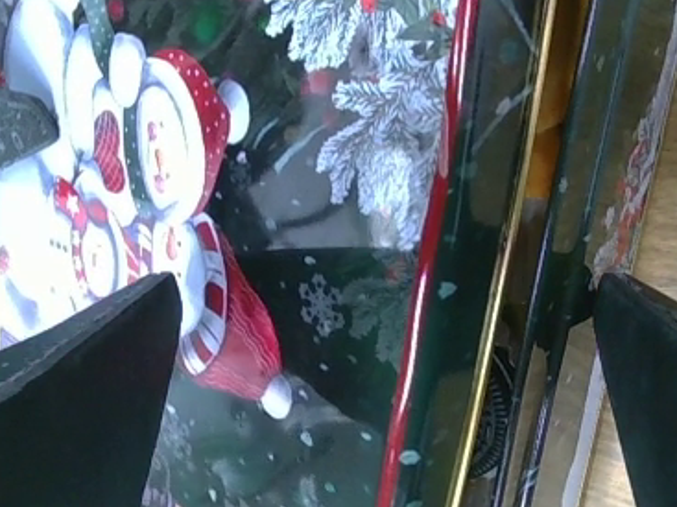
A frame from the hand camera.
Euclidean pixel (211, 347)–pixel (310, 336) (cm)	3.0
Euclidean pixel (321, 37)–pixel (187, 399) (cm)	8.6
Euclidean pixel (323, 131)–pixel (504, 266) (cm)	3.6
